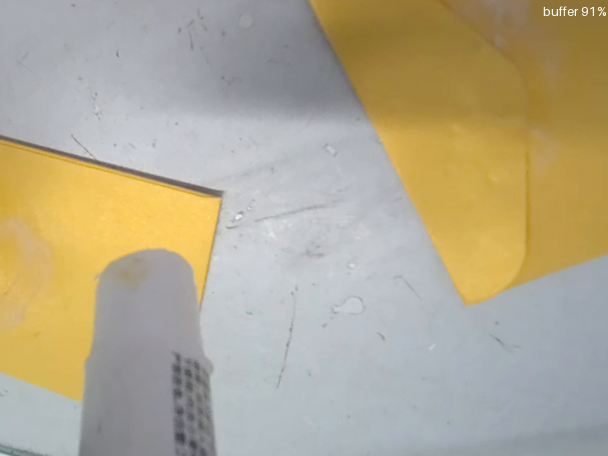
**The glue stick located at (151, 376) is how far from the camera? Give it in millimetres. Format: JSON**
{"estimate_mm": 84}

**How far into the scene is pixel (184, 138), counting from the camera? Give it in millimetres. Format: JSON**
{"estimate_mm": 167}

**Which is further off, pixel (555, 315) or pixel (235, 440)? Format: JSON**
{"estimate": "pixel (235, 440)"}

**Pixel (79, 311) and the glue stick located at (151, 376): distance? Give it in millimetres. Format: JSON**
{"estimate_mm": 130}

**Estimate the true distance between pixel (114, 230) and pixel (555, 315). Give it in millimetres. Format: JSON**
{"estimate_mm": 144}

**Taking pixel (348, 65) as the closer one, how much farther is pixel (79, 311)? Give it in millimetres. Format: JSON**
{"estimate_mm": 39}

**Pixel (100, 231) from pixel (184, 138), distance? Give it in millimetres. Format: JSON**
{"estimate_mm": 49}

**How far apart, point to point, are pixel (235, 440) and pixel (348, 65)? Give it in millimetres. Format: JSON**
{"estimate_mm": 148}

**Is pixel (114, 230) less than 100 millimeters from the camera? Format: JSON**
{"estimate": false}

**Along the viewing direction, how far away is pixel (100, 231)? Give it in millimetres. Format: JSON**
{"estimate_mm": 181}

